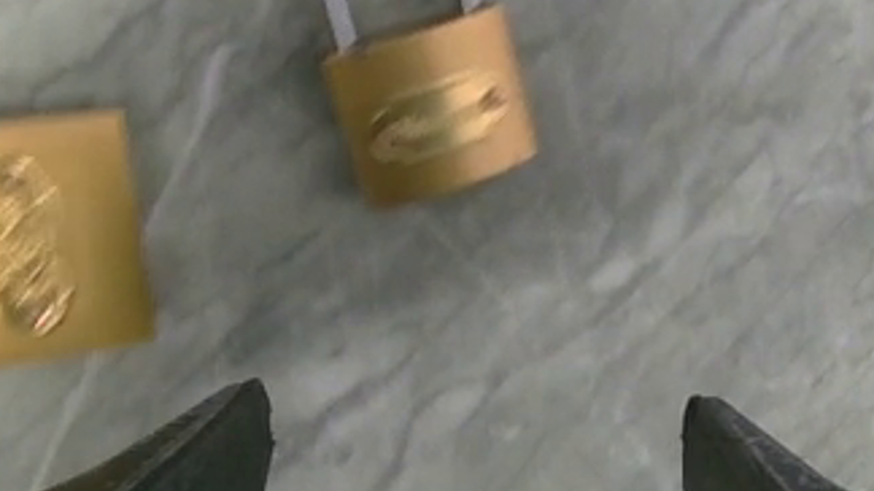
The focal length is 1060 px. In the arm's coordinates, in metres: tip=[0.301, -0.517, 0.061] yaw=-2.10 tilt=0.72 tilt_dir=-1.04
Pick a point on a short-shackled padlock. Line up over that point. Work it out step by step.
Short-shackled padlock: pixel (20, 230)
Spot straight below the gripper: (390, 327)
Offset right in the image ~ -0.057 m
Offset up in the image ~ 0.024 m
Image right, in the arm's axes = (cos(yaw), sin(yaw)) = (cos(-2.10), sin(-2.10)) = (-0.505, -0.863)
Image up, in the arm's axes = (-sin(yaw), cos(yaw)) = (0.863, -0.505)
Move = offset right * image right + offset up * image up = -0.057 * (-0.505, -0.863) + 0.024 * (0.863, -0.505) = (0.049, 0.037) m
Goal = tip + move = (0.301, -0.517) + (0.049, 0.037) = (0.350, -0.480) m
Length of the move = sqrt(0.049**2 + 0.037**2) = 0.061 m
Already lined up (within 0.02 m)? 0.061 >= 0.02, so no
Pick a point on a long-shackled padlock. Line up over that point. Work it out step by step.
Long-shackled padlock: pixel (432, 114)
Spot straight below the gripper: (390, 327)
Offset right in the image ~ 0.004 m
Offset up in the image ~ 0.038 m
Image right, in the arm's axes = (cos(yaw), sin(yaw)) = (cos(-2.10), sin(-2.10)) = (-0.505, -0.863)
Image up, in the arm's axes = (-sin(yaw), cos(yaw)) = (0.863, -0.505)
Move = offset right * image right + offset up * image up = 0.004 * (-0.505, -0.863) + 0.038 * (0.863, -0.505) = (0.031, -0.023) m
Goal = tip + move = (0.301, -0.517) + (0.031, -0.023) = (0.332, -0.540) m
Length of the move = sqrt(0.031**2 + (-0.023)**2) = 0.039 m
Already lined up (within 0.02 m)? 0.039 >= 0.02, so no
